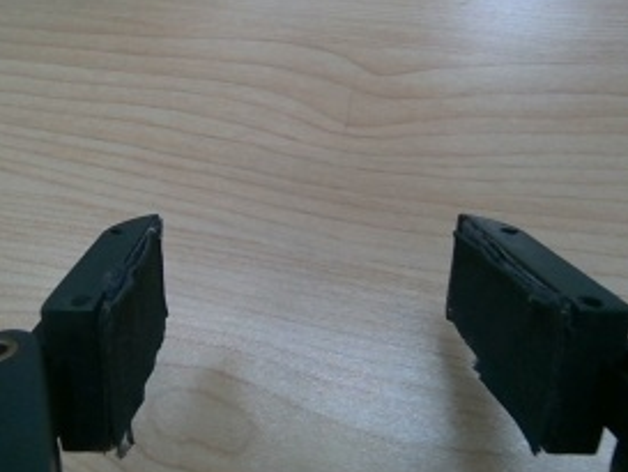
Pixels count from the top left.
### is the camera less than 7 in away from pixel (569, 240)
Yes

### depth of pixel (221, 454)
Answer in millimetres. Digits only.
107

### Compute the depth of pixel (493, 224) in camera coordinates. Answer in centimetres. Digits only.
9.2

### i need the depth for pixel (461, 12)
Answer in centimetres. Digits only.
18.3

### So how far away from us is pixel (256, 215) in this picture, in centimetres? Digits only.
14.1

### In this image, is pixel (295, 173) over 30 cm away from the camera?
No

